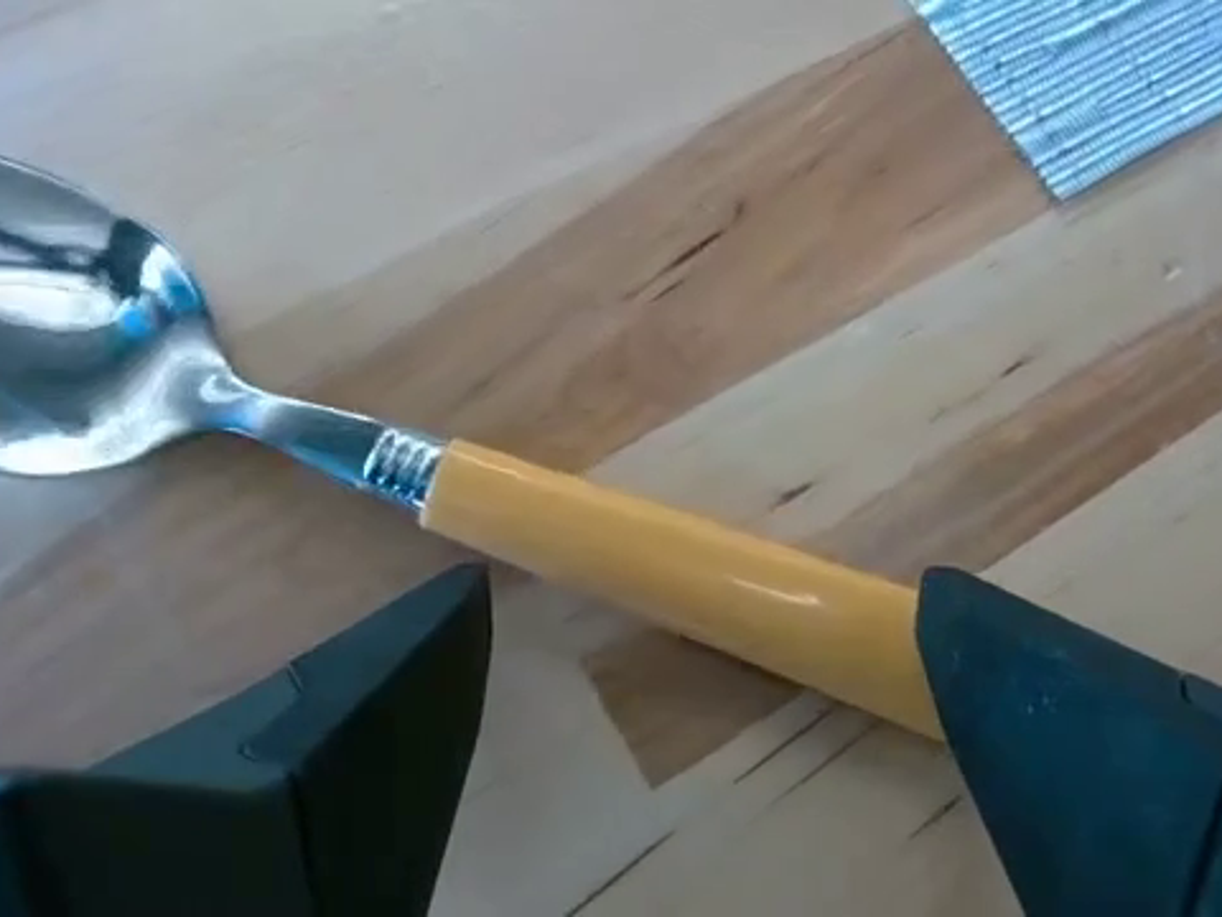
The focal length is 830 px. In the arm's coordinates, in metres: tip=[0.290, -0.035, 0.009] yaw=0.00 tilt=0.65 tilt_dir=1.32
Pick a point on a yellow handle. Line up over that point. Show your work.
Yellow handle: at (668, 574)
Spot straight below the gripper: (718, 610)
Offset right in the image: about -0.007 m
Offset up in the image: about 0.005 m
Image right, in the arm's axes = (cos(yaw), sin(yaw)) = (cos(0.00), sin(0.00)) = (1.000, 0.000)
Image up, in the arm's axes = (-sin(yaw), cos(yaw)) = (0.000, 1.000)
Move = offset right * image right + offset up * image up = -0.007 * (1.000, 0.000) + 0.005 * (0.000, 1.000) = (-0.007, 0.005) m
Target = tip + move = (0.290, -0.035) + (-0.007, 0.005) = (0.283, -0.030) m
Length of the move = sqrt((-0.007)^2 + 0.005^2) = 0.009 m
Lined up before moving (within 0.02 m)? 0.009 < 0.02, so yes
